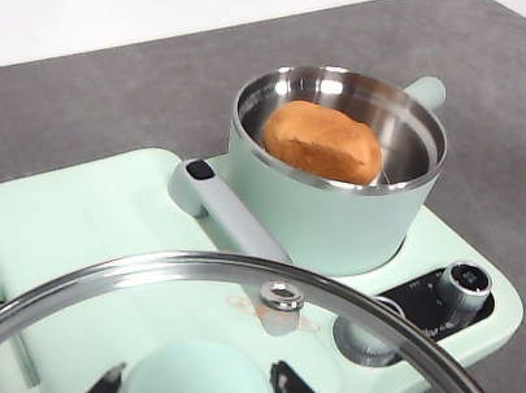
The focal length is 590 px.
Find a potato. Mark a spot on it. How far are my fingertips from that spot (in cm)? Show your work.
Where the fingertips would meet: pixel (201, 386), depth: about 12.3 cm
Potato: pixel (321, 143), depth: about 42.5 cm
Ahead = object depth - fingertip depth = 42.5 - 12.3 = 30.2 cm
Right of the fingertips: about 8.9 cm
Down from the fingertips: about -10.3 cm
Straight-line distance = sqrt(ahead^2 + right^2 + down^2) = sqrt(30.2^2 + 8.9^2 + (-10.3)^2) = 33.1 cm
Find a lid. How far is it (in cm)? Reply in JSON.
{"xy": [17, 346], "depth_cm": 18.0}
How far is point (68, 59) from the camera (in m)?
0.738
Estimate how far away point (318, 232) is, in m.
0.414
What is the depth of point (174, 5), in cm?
77.6
